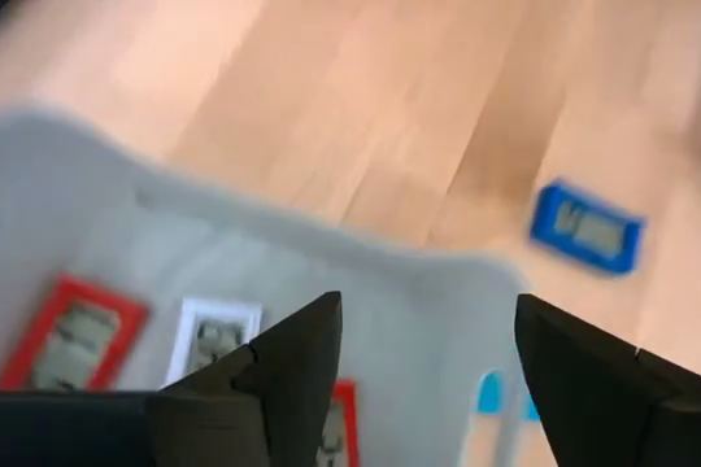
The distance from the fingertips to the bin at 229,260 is 12.8 centimetres.
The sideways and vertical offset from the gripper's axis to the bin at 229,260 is 8.7 centimetres left and 2.4 centimetres down.
